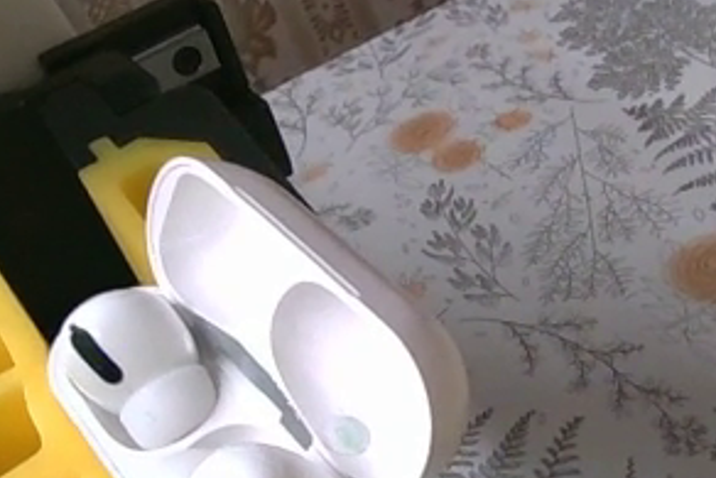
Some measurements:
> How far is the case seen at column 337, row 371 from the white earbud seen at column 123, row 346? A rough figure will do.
1in.
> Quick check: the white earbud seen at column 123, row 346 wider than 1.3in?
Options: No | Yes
No
